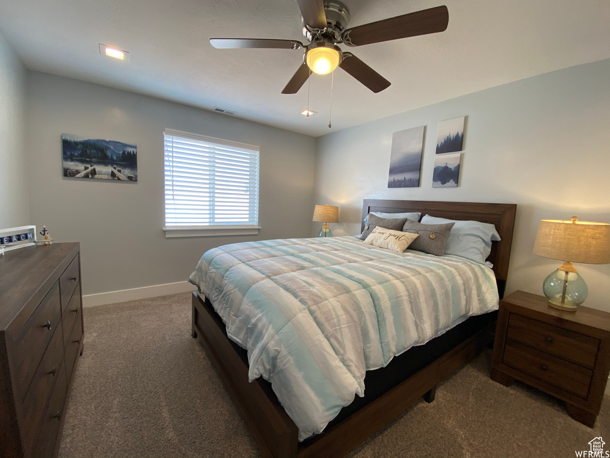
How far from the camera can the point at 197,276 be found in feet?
6.68

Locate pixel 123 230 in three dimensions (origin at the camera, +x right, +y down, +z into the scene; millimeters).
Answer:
(-2126, 12, 2885)

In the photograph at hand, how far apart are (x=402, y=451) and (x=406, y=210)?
7.68 feet

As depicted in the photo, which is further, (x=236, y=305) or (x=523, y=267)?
(x=523, y=267)

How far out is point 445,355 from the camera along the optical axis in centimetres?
169

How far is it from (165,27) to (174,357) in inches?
96.2

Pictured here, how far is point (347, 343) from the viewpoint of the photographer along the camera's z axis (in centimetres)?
110

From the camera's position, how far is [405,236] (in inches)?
94.2

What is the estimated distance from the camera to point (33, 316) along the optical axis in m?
0.87

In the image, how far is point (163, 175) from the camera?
3.08m

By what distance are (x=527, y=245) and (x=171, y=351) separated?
10.5ft

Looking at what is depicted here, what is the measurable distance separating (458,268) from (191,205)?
10.3 feet

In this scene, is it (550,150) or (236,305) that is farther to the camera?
(550,150)

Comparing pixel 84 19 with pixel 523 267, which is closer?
pixel 84 19

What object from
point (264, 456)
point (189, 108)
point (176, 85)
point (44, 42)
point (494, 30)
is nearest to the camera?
point (264, 456)

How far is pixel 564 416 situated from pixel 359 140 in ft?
11.0

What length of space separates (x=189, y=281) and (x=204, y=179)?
1.76 meters

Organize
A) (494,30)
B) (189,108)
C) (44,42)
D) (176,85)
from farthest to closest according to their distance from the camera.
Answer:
(189,108)
(176,85)
(44,42)
(494,30)

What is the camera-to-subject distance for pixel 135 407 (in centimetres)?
151

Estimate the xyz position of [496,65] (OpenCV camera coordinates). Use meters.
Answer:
(1.53, -1.31, 1.97)

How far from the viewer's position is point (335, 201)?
13.3ft

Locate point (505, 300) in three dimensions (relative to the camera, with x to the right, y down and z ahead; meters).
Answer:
(1.53, 0.55, 1.87)

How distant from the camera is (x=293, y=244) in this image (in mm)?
2375
